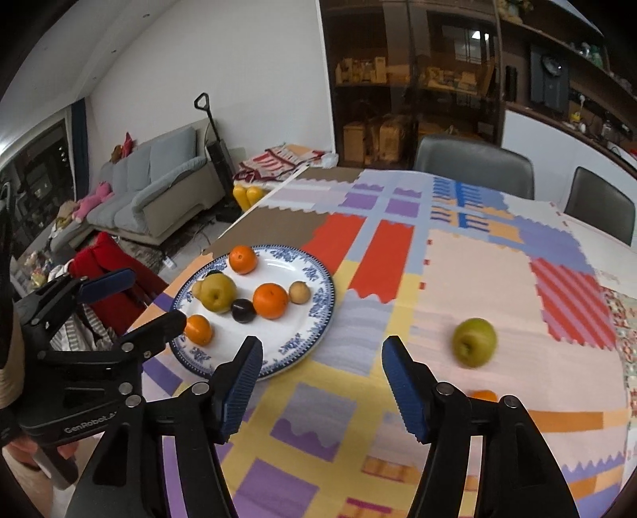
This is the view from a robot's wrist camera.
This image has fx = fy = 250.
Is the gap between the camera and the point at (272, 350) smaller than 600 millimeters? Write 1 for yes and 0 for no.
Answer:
1
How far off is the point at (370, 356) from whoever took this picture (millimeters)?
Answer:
235
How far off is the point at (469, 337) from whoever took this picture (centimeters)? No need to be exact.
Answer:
19
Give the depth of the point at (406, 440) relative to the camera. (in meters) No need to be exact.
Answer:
0.17
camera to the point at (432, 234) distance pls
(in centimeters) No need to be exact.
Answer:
37
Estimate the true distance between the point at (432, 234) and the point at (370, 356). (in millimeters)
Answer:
244
